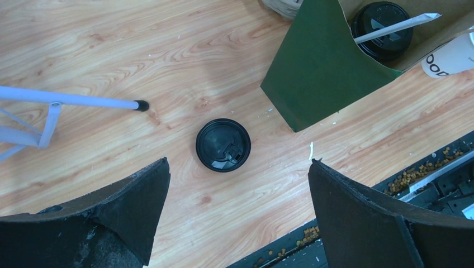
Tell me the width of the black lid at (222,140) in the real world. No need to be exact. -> Approximately 0.09 m.
